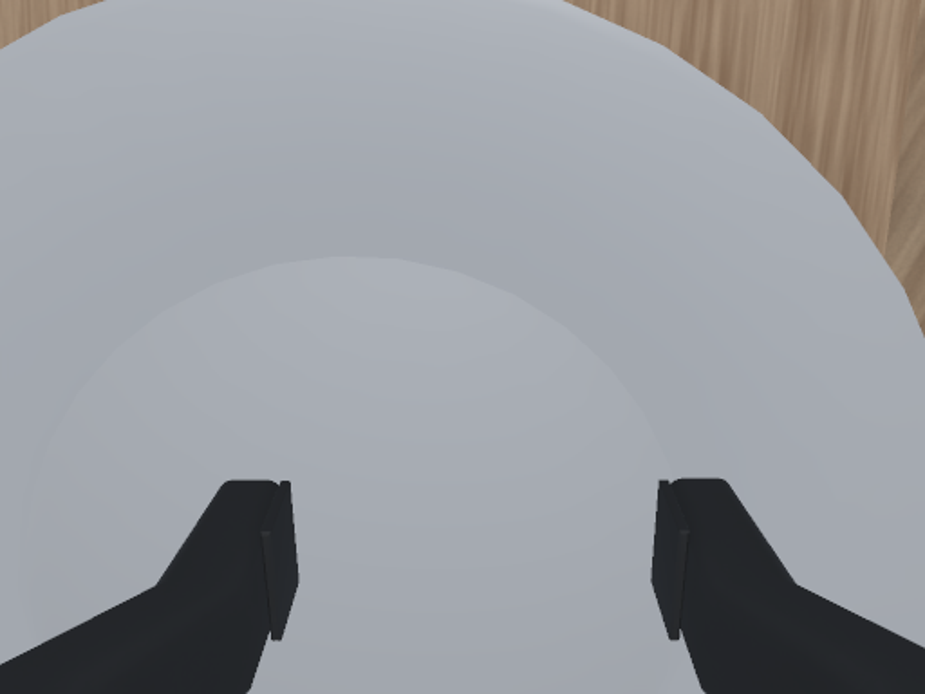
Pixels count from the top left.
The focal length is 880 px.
1. To center the gripper on the spot at pixel <181, 107>, go left or right?
left
2. To center the gripper on the spot at pixel <304, 2>, go left or right?
left
3. hand lined up w/ the spot at pixel <454, 293> to within 50 mm?
Yes.
